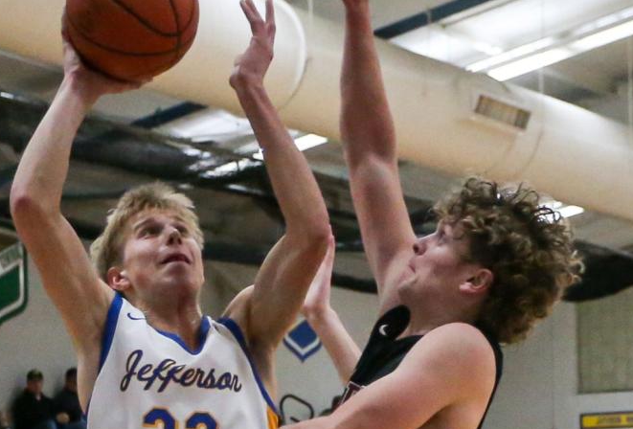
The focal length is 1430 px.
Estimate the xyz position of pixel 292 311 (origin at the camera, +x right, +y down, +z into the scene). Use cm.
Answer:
(-6, 23, 341)

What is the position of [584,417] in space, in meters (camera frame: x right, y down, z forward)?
(3.97, 3.01, 21.35)

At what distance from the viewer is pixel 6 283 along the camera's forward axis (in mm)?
16554

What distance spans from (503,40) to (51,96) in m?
4.50

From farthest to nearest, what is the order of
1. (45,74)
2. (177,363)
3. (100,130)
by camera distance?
(45,74) > (100,130) > (177,363)

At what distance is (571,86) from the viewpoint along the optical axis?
16.3m

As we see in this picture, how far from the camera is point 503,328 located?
3116mm

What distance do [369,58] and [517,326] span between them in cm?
85

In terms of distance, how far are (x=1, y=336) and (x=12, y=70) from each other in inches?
157

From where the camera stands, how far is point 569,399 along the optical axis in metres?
21.6

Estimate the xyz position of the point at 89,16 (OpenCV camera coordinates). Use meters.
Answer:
(-0.52, -0.45, 3.26)

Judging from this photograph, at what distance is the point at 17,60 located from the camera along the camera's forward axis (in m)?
13.5

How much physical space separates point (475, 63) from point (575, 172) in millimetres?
2308

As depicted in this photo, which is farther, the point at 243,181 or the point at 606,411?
the point at 606,411

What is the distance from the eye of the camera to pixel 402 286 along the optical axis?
125 inches

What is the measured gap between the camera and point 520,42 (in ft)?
46.9

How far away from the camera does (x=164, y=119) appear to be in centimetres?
1442

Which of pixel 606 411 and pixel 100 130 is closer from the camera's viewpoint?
pixel 100 130

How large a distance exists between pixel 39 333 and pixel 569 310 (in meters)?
8.63

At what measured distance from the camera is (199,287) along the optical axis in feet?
11.5

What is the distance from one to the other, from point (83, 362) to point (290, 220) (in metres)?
0.57

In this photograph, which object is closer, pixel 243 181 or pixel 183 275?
pixel 183 275

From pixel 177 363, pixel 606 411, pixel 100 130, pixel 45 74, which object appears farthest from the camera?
pixel 606 411
